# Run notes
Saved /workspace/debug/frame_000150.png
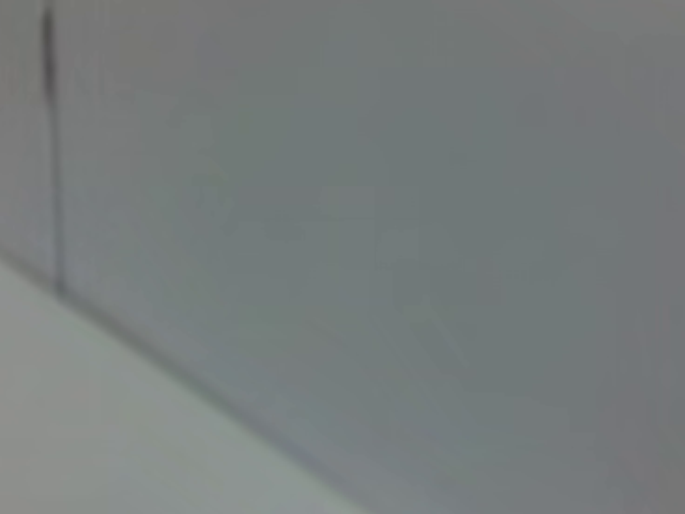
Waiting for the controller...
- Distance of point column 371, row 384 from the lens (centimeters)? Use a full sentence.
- The depth of point column 371, row 384 is 46.1 centimetres.
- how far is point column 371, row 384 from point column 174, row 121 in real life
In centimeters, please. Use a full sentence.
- Measured point to point, point column 174, row 121 and point column 371, row 384 are 13.8 centimetres apart.
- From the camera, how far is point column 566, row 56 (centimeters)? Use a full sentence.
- The range from the camera to point column 566, row 56 is 34.6 centimetres.
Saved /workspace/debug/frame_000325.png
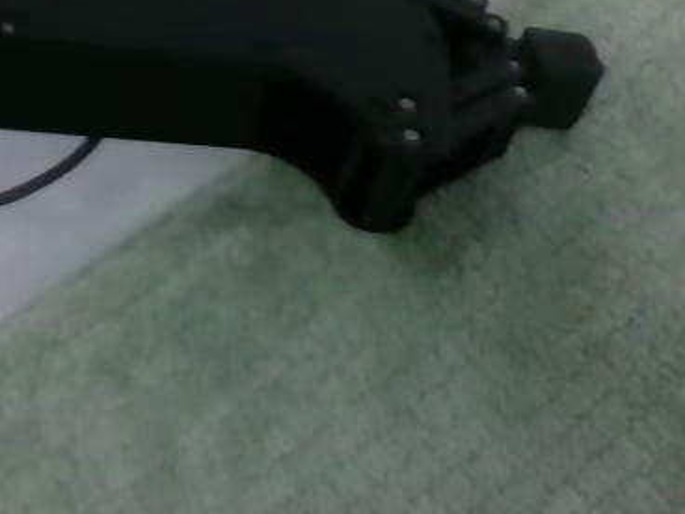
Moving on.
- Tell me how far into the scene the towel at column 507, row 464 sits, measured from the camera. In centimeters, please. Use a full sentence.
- The depth at the towel at column 507, row 464 is 23.9 centimetres.
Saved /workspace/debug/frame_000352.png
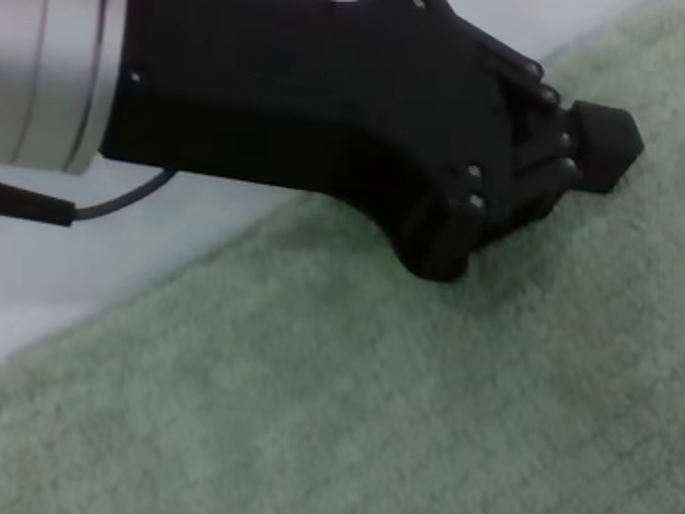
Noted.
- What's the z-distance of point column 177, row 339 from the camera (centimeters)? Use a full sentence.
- The z-distance from the camera to point column 177, row 339 is 29.5 centimetres.
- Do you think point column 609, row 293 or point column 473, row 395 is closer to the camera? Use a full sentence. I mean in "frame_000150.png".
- Comparing point column 609, row 293 with point column 473, row 395, the nearer to the camera is point column 609, row 293.
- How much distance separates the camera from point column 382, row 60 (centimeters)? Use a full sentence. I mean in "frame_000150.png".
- Looking through the camera, point column 382, row 60 is about 39.3 centimetres away.
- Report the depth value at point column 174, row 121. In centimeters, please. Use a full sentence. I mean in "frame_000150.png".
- As far as I can tell, point column 174, row 121 is 47.9 centimetres from the camera.
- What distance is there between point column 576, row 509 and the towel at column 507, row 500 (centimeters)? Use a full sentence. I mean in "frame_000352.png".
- Point column 576, row 509 and the towel at column 507, row 500 sit about 1.6 centimetres from each other.
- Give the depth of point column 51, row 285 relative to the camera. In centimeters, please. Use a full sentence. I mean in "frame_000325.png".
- The distance between the lens and point column 51, row 285 is 28.8 centimetres.
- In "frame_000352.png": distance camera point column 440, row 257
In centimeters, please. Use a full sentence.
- In camera coordinates, point column 440, row 257 has a depth of 27.0 centimetres.
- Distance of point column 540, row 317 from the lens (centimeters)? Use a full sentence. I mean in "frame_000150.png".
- Looking through the camera, point column 540, row 317 is about 39.2 centimetres away.
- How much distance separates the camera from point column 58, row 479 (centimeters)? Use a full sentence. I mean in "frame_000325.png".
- Looking through the camera, point column 58, row 479 is about 25.5 centimetres away.
